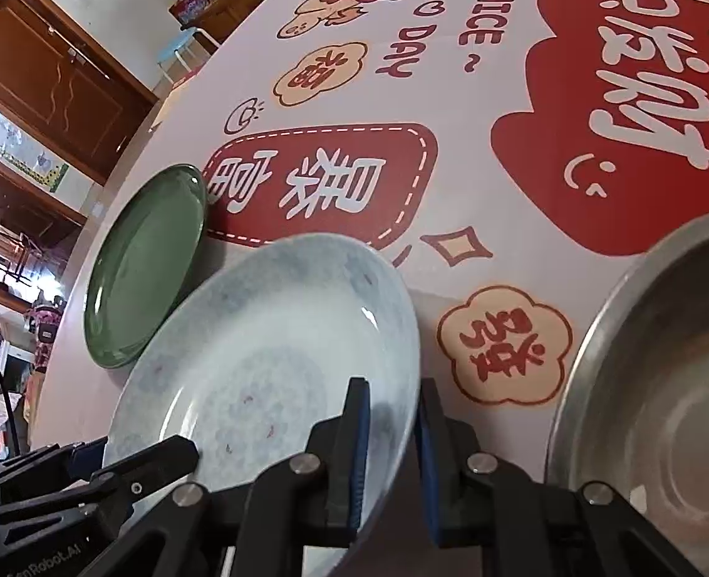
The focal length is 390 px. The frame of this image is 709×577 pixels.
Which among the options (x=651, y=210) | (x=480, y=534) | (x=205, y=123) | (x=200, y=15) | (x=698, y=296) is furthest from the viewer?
(x=200, y=15)

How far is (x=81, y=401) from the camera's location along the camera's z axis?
0.946 ft

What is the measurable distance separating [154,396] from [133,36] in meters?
3.68

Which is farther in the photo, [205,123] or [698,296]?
[205,123]

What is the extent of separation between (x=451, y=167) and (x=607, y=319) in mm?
126

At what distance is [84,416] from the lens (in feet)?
0.91

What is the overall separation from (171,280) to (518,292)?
230mm

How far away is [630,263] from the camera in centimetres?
13.1

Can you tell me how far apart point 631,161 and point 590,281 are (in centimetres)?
7.0

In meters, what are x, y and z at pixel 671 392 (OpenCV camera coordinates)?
(0.117, 0.039, 0.103)

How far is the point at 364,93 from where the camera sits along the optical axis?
247mm

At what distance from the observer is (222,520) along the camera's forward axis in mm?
63

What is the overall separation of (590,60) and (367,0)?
0.25 m

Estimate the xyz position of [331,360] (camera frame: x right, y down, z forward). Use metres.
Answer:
(-0.010, 0.029, 0.153)

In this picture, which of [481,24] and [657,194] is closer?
[657,194]

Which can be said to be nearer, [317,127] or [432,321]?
[432,321]

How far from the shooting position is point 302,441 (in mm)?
142

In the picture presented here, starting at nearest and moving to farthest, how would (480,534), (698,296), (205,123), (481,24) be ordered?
1. (480,534)
2. (698,296)
3. (481,24)
4. (205,123)

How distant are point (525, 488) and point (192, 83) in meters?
0.55

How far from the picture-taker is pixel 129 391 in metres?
0.18

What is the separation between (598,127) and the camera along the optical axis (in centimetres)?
15.7

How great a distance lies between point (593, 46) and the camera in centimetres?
17.6

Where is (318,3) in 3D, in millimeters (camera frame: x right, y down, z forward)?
(-52, -340, 366)
